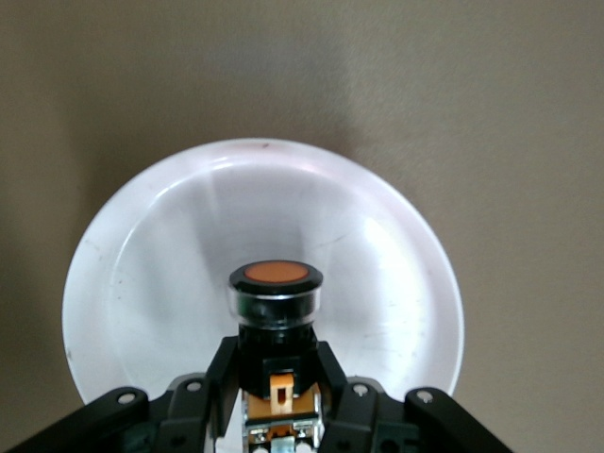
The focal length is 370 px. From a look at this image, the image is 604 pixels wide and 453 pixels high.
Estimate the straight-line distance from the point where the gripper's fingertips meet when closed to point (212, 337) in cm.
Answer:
4.2

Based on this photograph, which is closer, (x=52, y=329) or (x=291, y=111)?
(x=291, y=111)

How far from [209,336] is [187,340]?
1.2 centimetres

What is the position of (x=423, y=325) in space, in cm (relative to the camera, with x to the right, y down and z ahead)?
(5.9, 4.8, 18.1)

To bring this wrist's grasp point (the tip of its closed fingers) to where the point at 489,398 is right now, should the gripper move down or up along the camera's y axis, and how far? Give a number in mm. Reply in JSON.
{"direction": "down", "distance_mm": 31}

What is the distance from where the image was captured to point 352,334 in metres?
0.185

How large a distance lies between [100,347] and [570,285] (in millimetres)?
235

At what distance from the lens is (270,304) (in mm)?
123

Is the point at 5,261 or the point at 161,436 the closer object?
the point at 161,436

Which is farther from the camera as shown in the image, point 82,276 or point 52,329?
point 52,329

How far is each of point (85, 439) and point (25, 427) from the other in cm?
15.6

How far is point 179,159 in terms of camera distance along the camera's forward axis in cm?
15.5

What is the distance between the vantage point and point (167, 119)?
0.169 m

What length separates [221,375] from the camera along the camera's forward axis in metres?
0.128

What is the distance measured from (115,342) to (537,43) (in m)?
0.243

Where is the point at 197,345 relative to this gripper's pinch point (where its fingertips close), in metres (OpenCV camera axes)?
(-0.044, 0.001, 0.023)

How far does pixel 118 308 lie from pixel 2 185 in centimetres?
8.2

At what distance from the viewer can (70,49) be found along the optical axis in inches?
6.45

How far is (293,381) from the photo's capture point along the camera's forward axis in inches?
5.13

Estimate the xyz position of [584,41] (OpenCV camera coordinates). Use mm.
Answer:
(122, -81, 157)

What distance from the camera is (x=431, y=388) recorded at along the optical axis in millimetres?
117

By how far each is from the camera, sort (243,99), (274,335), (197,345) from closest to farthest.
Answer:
(274,335) → (243,99) → (197,345)

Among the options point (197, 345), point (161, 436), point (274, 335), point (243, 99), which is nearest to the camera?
point (161, 436)

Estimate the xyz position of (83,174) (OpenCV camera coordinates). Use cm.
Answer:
(-10.6, -2.6, 17.5)

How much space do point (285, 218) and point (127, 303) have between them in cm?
9.1

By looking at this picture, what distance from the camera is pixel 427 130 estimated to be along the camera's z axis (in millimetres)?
167

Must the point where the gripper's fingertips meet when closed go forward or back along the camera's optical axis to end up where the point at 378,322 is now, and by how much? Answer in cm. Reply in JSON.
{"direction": "forward", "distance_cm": 1.9}
